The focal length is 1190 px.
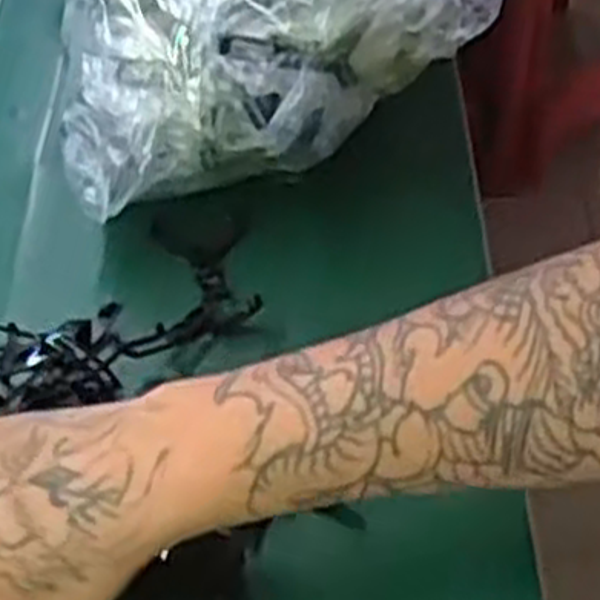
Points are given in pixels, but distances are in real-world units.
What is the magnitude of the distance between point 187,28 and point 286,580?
0.843 ft

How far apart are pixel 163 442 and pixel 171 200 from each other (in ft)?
0.67

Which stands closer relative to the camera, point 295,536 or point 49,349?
point 295,536

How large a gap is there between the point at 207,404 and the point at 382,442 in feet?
0.22

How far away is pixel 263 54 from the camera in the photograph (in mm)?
555

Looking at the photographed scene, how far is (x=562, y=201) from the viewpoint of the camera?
65.96 inches

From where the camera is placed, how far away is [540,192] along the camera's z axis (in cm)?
165.1

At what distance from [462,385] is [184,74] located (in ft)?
0.74

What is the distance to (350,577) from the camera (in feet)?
1.65

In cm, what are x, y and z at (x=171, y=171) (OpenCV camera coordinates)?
(-6.5, -6.5, 59.5)

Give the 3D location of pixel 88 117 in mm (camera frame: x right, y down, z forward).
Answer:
(-103, -89, 576)

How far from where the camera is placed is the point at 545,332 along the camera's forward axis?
0.42 meters

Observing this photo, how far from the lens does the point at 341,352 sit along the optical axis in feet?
1.45

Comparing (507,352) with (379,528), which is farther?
(379,528)

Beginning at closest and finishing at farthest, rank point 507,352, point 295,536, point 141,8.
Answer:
1. point 507,352
2. point 295,536
3. point 141,8

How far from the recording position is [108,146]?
57.6cm

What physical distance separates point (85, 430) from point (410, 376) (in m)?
0.12

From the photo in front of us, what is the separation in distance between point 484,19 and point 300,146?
108mm

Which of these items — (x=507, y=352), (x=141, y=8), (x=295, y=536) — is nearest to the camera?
(x=507, y=352)

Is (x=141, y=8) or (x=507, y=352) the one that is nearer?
(x=507, y=352)

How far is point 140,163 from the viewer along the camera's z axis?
0.58 metres

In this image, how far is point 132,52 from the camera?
560mm

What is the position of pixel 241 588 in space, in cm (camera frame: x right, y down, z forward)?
(-2.4, 11.9, 49.7)
